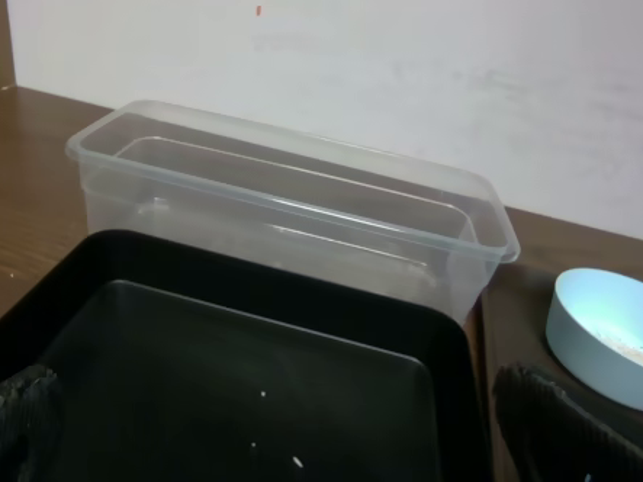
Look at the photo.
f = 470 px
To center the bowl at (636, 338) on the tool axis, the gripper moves 29.7 cm right and 18.4 cm down.
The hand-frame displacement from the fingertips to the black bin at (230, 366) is 3.0 cm left, 15.0 cm down and 16.6 cm forward.
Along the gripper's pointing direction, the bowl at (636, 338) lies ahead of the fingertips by 23.3 cm.
